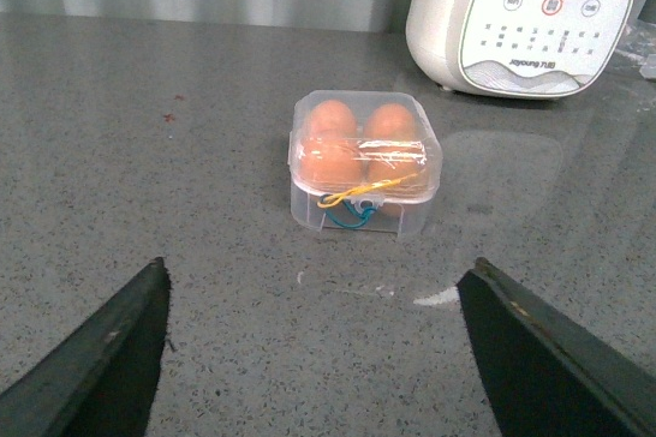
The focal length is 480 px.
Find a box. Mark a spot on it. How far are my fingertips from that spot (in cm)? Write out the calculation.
Where the fingertips would meet: at (312, 275), depth ≈ 10.2 cm
Box: at (363, 151), depth ≈ 31.5 cm
Forward = object depth - fingertip depth = 31.5 - 10.2 = 21.3 cm
Right of the fingertips ≈ 5.2 cm
Down from the fingertips ≈ -3.6 cm
Distance = √(forward² + right² + down²) = √(21.3² + 5.2² + (-3.6)²) = 22.2 cm
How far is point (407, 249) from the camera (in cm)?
31.6
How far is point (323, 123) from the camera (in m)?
0.345
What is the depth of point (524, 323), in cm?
7.8
